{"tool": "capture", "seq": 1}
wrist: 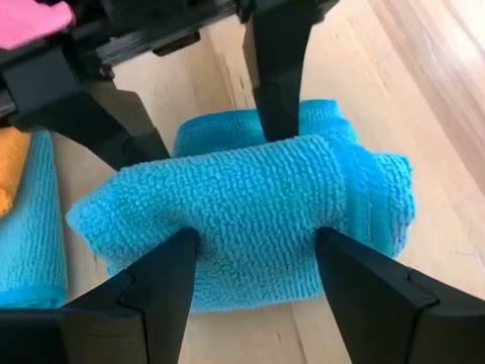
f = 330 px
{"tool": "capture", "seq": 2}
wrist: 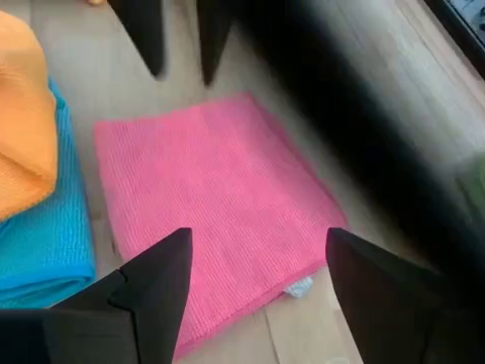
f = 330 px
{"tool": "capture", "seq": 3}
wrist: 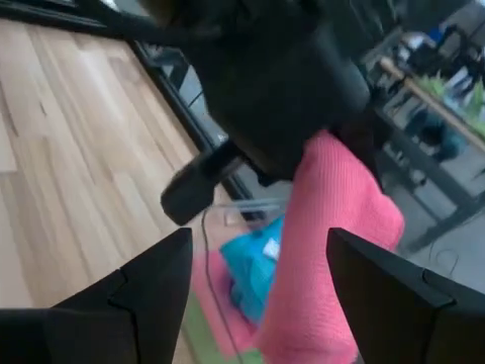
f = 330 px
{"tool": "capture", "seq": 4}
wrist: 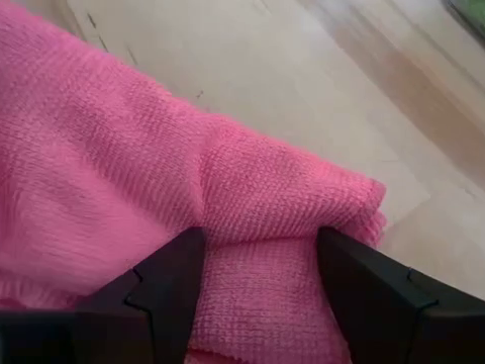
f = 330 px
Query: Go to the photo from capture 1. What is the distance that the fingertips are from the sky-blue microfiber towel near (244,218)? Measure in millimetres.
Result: 12mm.
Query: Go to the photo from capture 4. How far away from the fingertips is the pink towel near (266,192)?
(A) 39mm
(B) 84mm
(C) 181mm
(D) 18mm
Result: D
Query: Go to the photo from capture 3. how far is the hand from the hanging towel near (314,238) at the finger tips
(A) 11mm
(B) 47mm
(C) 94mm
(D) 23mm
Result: B
